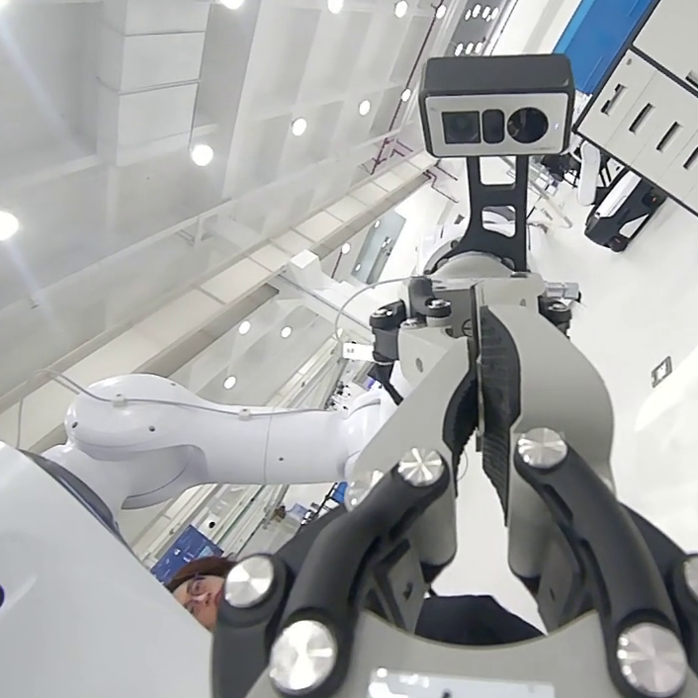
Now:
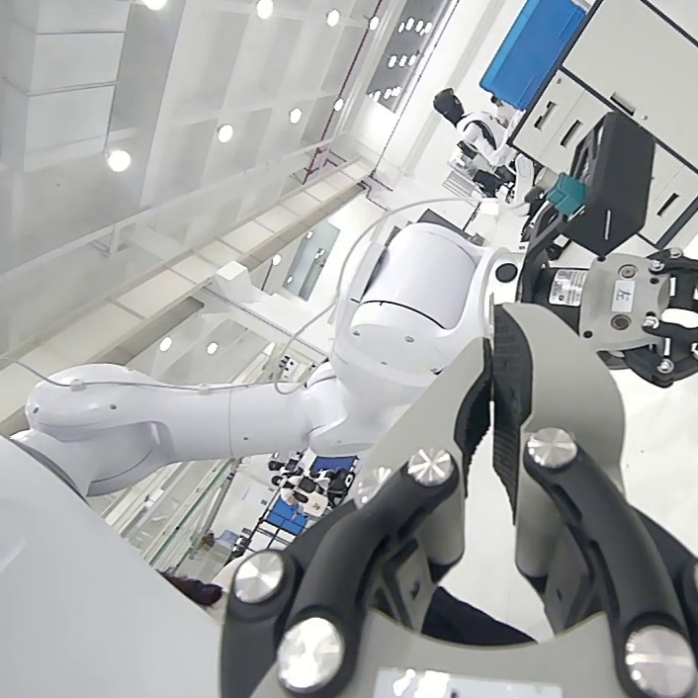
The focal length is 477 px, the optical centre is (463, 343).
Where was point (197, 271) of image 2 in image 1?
[272, 259]
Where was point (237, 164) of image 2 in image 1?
[310, 156]
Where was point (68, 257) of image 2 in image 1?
[155, 248]
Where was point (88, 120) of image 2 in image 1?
[174, 116]
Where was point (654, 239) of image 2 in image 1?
out of view
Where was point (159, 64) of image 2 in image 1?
[236, 62]
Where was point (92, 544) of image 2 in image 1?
[107, 573]
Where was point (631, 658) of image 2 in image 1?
on the gripper
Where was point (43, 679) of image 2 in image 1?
out of view
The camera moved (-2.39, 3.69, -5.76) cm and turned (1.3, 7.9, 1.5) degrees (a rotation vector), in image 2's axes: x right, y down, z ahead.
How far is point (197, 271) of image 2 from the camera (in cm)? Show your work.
In image 1: (272, 259)
Lens distortion: small
Corrected for the turn = (272, 259) rotated by (-1.3, -7.9, -1.5) degrees = (189, 271)
Parallax in x = 189 - 197 = -8 px, too small to triangulate
Estimated depth ≈ 460.4 cm
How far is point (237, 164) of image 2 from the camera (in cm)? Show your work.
In image 1: (310, 156)
Lens distortion: small
Corrected for the turn = (310, 156) rotated by (-1.3, -7.9, -1.5) degrees = (230, 163)
Parallax in x = 230 - 237 = -7 px, too small to triangulate
Estimated depth ≈ 473.1 cm
